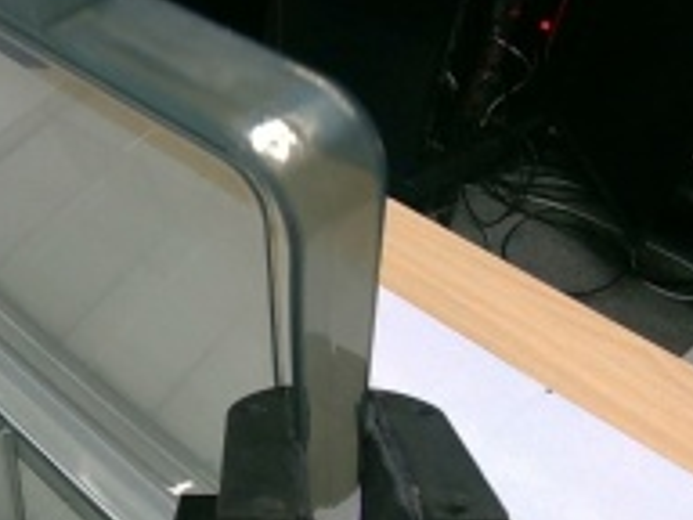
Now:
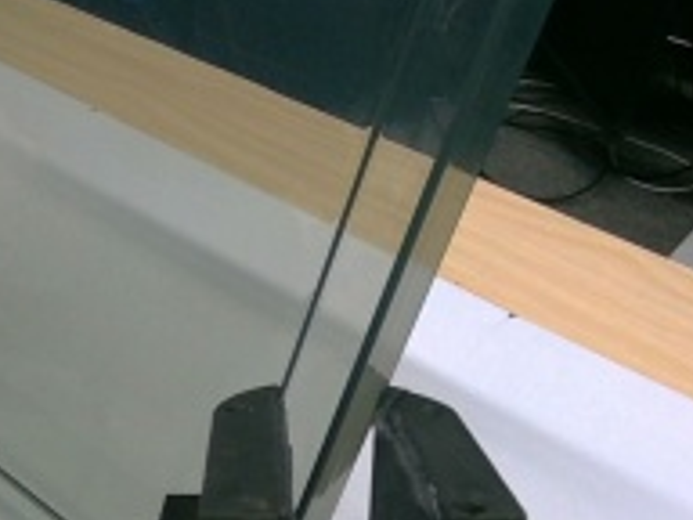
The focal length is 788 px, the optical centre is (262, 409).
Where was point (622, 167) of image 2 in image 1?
[641, 271]
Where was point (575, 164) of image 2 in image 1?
[596, 262]
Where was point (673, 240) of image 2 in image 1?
[684, 344]
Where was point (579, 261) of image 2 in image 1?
[606, 353]
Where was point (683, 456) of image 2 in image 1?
out of view
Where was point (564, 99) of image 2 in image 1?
[591, 201]
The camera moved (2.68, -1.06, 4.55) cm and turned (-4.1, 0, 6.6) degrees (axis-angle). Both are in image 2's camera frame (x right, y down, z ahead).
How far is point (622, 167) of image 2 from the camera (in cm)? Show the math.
In image 1: (641, 271)
Lens distortion: small
Without the rotation = (641, 271) rotated by (4.1, 0, -6.6) degrees = (626, 168)
Disparity in x = 626 - 622 = 4 px, too small to triangulate
Depth ~ 153.0 cm
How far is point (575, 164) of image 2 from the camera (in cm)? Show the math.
In image 1: (596, 262)
Lens distortion: small
Without the rotation = (596, 262) rotated by (4.1, 0, -6.6) degrees = (579, 164)
Disparity in x = 579 - 575 = 4 px, too small to triangulate
Depth ~ 153.8 cm
